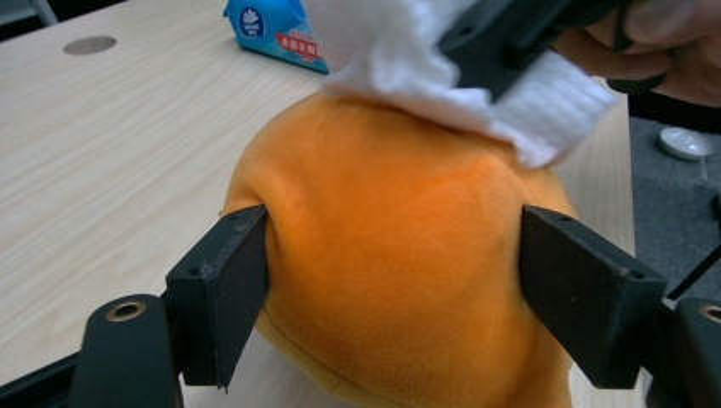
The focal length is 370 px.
the spot at pixel (x=589, y=114) depth estimate: 91 mm
distance from the spot at pixel (x=415, y=317) to the spot at pixel (x=357, y=376): 20 mm
foreground pick, the spot at pixel (x=701, y=311) vs the spot at pixel (x=558, y=62): the spot at pixel (x=701, y=311)
depth to the spot at pixel (x=415, y=317): 80 mm
larger camera distance the spot at pixel (x=357, y=376) or the spot at pixel (x=279, y=386): the spot at pixel (x=279, y=386)
point-to-point distance the spot at pixel (x=558, y=62)–the spot at pixel (x=487, y=148): 34 mm
spatial distance the spot at pixel (x=701, y=311) to the spot at pixel (x=279, y=386): 142 mm
depth at the spot at pixel (x=487, y=148): 84 mm
